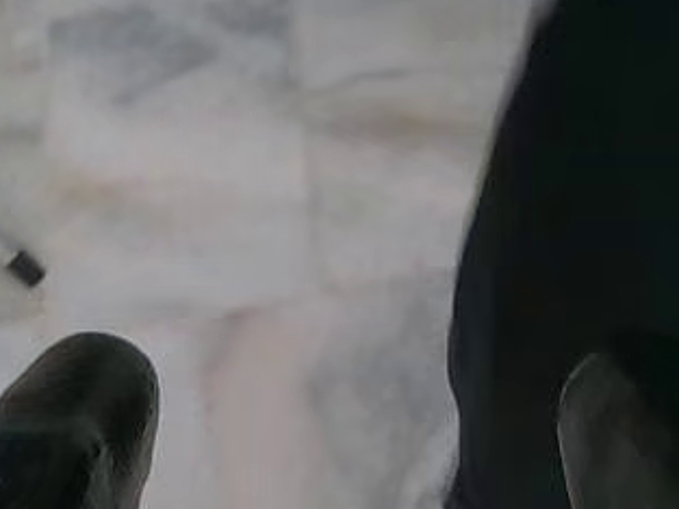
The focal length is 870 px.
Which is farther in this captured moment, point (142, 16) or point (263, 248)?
point (142, 16)

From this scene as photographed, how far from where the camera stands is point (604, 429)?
9.1 centimetres

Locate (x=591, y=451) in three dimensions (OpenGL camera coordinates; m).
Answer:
(0.027, -0.021, -0.094)

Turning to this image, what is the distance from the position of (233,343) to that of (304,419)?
0.317ft

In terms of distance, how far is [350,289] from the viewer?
2.471 feet

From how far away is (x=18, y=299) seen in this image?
807 millimetres

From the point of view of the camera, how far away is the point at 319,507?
2.235ft

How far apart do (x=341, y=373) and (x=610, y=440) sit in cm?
64.0

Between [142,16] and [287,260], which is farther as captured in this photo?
[142,16]

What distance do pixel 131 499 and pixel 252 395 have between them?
64.9cm

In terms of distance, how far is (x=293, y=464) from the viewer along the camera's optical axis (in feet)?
2.292

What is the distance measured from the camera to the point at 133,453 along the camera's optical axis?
0.089m

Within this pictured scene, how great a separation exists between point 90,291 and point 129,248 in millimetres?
55

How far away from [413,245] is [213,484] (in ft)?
0.873

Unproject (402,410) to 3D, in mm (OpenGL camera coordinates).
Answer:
(51, -128, -700)

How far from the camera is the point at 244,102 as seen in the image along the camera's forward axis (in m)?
0.845

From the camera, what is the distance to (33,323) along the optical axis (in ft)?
2.611

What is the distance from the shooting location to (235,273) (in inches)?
30.71

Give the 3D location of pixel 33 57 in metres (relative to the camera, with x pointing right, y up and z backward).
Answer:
(-0.316, 0.202, -0.902)

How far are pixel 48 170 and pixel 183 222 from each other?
156 millimetres
